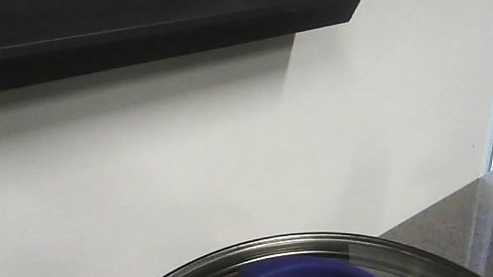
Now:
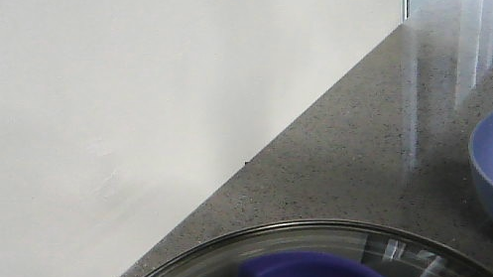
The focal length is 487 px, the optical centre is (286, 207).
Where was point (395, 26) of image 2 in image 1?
[473, 178]
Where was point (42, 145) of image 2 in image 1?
[189, 231]
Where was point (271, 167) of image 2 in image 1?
out of view
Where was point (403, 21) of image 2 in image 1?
[482, 175]
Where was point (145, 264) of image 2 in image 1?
out of view
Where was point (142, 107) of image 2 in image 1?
[260, 215]
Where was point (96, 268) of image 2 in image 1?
out of view
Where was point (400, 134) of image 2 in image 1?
out of view
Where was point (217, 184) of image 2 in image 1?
out of view
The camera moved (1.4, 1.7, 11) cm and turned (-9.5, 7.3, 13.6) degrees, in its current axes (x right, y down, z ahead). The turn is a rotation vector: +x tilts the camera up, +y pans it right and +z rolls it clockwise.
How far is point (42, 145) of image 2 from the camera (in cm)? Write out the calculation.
In image 1: (189, 231)
Lens distortion: small
Corrected for the turn = (189, 231) rotated by (9.5, -7.3, -13.6) degrees = (122, 181)
Disparity in x = 122 - 42 = 80 px
Pixels from centre = 122 - 286 = -164 px
Depth = (focal length * move right - pixels from centre * move ahead) / disparity = (487 * 1.4 - (-164) * 11) / 80 = (681.8 - (-1804)) / 80 = 2485.8 / 80 = 31.1 cm
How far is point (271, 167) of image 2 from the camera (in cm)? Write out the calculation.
In image 1: out of view, so can't triangulate
Depth ~ 48.8 cm
